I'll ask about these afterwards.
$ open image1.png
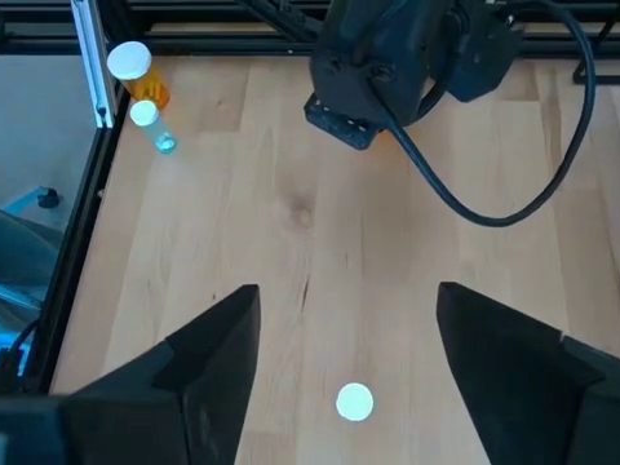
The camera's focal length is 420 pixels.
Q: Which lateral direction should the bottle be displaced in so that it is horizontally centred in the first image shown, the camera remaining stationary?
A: right
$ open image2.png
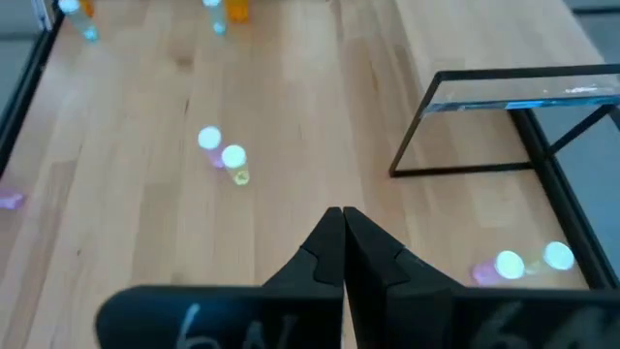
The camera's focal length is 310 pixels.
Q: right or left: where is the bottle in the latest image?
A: left
